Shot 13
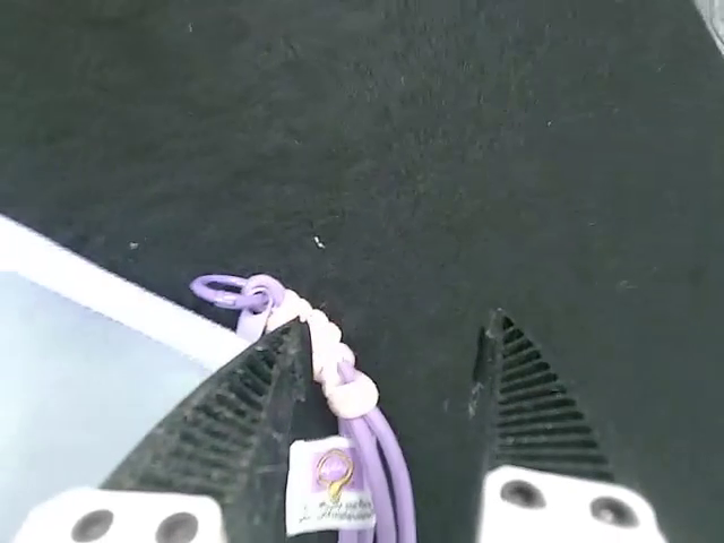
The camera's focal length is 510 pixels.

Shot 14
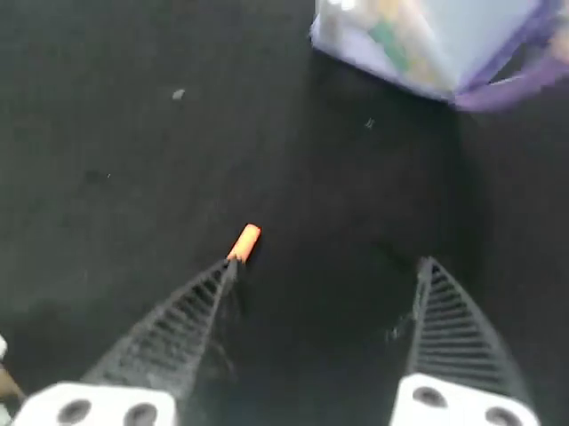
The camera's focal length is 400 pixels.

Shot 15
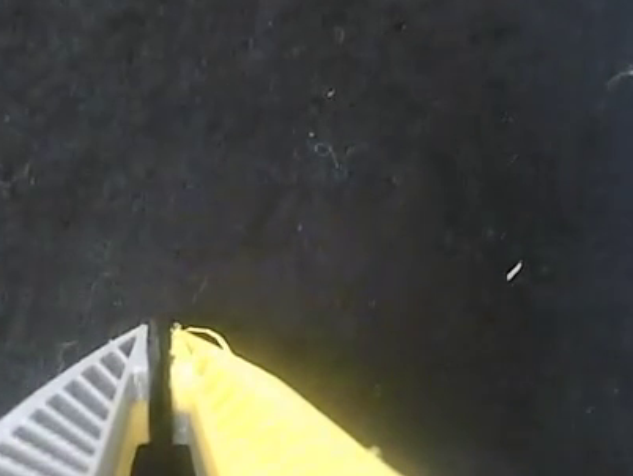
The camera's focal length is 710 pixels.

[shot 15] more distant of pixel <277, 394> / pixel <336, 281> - pixel <336, 281>
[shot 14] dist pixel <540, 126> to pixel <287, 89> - 7 inches
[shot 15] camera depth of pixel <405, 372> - 6 inches
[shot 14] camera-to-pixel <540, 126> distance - 12 inches
